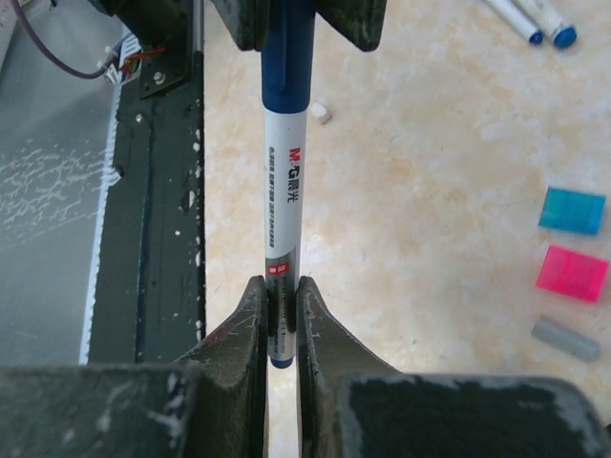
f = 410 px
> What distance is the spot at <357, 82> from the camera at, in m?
0.368m
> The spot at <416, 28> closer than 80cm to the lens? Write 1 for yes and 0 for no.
1
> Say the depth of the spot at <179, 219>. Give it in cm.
38.5cm
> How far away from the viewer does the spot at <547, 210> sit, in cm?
24.9cm
